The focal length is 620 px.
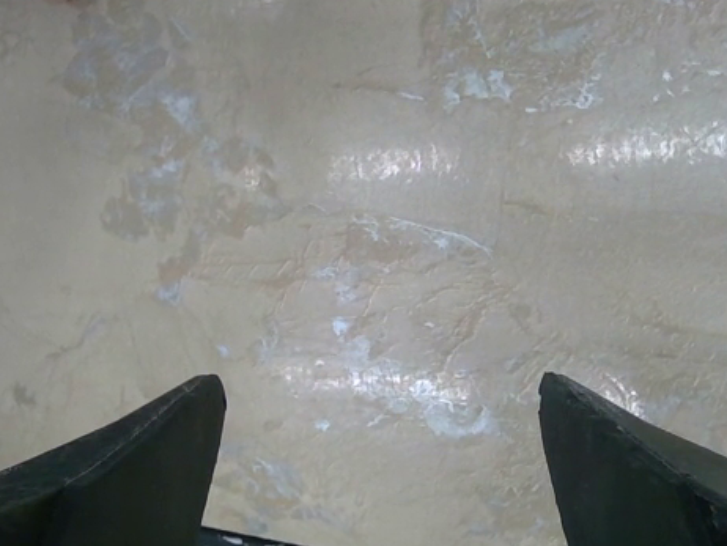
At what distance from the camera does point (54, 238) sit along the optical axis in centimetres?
39.1

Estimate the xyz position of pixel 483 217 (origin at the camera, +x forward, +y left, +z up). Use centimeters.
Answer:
(26.5, -5.1, 2.3)

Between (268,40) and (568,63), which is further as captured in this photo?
(268,40)

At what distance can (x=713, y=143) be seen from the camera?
0.731 ft

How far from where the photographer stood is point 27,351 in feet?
1.367

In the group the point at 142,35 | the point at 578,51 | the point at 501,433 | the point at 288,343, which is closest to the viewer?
the point at 578,51

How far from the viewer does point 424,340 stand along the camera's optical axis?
0.931 feet

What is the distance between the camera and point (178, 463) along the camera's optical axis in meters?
0.115

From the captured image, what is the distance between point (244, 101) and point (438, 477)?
20.7 cm

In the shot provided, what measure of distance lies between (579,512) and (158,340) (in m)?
0.295

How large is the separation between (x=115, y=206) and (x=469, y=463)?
0.244 metres

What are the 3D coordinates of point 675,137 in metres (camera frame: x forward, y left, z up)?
(0.228, -0.116, 0.050)

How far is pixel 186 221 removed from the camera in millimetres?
341

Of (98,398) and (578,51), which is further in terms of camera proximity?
(98,398)

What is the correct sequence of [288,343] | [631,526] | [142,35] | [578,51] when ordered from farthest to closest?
[142,35], [288,343], [578,51], [631,526]

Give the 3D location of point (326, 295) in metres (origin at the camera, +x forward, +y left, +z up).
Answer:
(0.305, 0.018, -0.011)

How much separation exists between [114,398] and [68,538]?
0.333 metres

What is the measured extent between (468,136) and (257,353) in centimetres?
15.6

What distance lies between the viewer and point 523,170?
255mm

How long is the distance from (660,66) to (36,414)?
42.1 cm

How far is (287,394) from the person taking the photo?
1.059ft

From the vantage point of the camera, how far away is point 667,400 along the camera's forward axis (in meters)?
0.238

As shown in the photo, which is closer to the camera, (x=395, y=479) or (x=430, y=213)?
(x=430, y=213)
